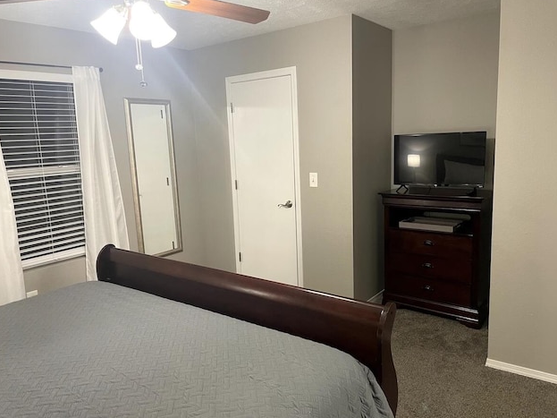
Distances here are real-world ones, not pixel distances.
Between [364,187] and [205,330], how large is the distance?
2210mm

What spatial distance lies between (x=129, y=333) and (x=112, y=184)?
2.00m

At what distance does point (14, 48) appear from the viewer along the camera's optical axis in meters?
3.07

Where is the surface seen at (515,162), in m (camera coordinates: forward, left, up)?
(2.54, -1.36, 0.27)

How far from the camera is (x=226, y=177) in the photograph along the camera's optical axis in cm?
427

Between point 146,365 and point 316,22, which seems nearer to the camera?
point 146,365

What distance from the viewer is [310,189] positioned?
12.2 feet

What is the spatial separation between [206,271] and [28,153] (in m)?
1.91

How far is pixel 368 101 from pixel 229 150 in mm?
1369

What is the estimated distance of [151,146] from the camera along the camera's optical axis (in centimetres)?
398

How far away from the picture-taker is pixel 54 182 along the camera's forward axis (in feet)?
11.1

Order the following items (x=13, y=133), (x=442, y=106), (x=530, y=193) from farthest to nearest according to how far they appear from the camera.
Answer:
1. (x=442, y=106)
2. (x=13, y=133)
3. (x=530, y=193)

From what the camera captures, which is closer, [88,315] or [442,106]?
[88,315]

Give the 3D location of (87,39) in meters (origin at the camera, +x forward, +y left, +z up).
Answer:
(3.45, 1.48, 1.31)

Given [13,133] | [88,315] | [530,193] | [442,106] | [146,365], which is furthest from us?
[442,106]

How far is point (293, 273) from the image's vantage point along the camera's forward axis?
3.96 m

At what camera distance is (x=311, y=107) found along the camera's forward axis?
3587 mm

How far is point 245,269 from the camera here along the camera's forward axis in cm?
432

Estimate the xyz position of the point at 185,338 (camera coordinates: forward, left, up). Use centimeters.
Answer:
(174, 36, -51)

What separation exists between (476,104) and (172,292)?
2.79m

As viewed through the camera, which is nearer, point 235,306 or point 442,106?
point 235,306

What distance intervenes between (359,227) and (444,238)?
0.66m

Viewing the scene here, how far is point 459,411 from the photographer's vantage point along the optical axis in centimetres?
239
